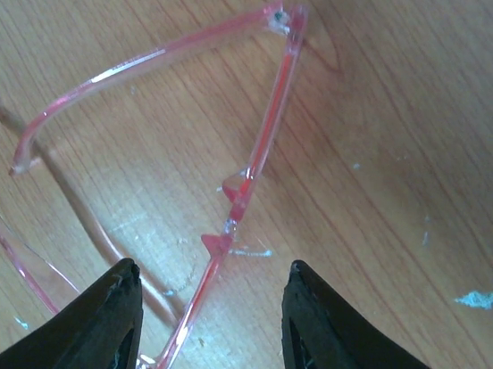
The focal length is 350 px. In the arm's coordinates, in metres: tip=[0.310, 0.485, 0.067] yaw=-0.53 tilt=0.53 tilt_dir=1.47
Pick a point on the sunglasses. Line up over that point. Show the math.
Sunglasses: pixel (265, 128)
Where the gripper would land: (243, 229)
Error right in the image: about 0.009 m
Error up in the image: about 0.041 m
Image right, in the arm's axes = (cos(yaw), sin(yaw)) = (cos(-0.53), sin(-0.53)) = (0.863, -0.506)
Image up, in the arm's axes = (-sin(yaw), cos(yaw)) = (0.506, 0.863)
Move = error right * image right + error up * image up = 0.009 * (0.863, -0.506) + 0.041 * (0.506, 0.863) = (0.029, 0.031) m
New position = tip + move = (0.310, 0.485) + (0.029, 0.031) = (0.339, 0.516) m
Length of the move = sqrt(0.029^2 + 0.031^2) = 0.042 m
Lined up already (within 0.02 m)? 0.042 >= 0.02, so no
